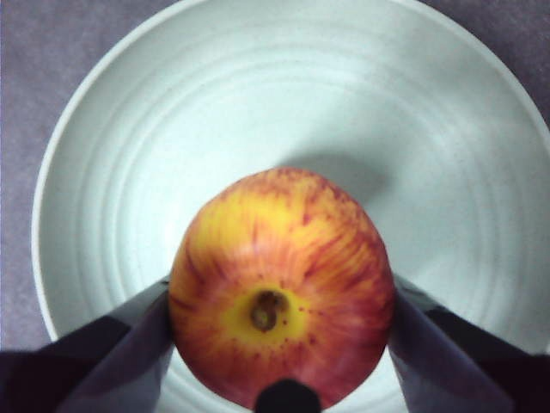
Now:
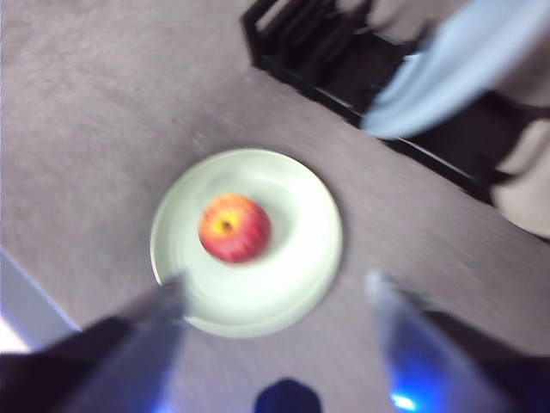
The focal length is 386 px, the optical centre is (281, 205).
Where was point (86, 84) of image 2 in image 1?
out of view
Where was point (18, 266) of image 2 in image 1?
out of view
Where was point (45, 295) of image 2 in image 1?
out of view
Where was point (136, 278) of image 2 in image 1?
[16, 307]
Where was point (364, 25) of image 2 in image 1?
out of view
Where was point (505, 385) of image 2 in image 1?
on the gripper
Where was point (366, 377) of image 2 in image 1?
on the gripper
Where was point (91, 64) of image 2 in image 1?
out of view
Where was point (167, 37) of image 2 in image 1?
out of view
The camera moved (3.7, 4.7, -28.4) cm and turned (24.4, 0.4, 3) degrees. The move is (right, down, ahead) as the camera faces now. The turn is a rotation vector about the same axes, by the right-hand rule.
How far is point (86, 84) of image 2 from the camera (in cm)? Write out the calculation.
Match in image 1: out of view, so can't triangulate
Depth: about 52.1 cm
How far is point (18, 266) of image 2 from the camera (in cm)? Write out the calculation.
Match in image 1: out of view, so can't triangulate
Depth: about 45.0 cm
